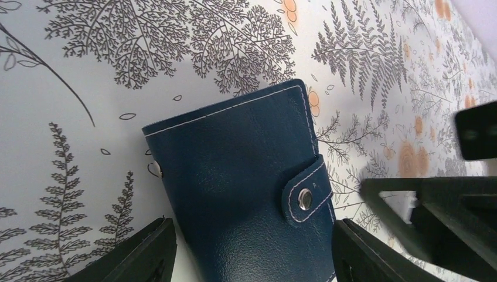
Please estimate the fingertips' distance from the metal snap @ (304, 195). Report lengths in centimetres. 3.1 cm
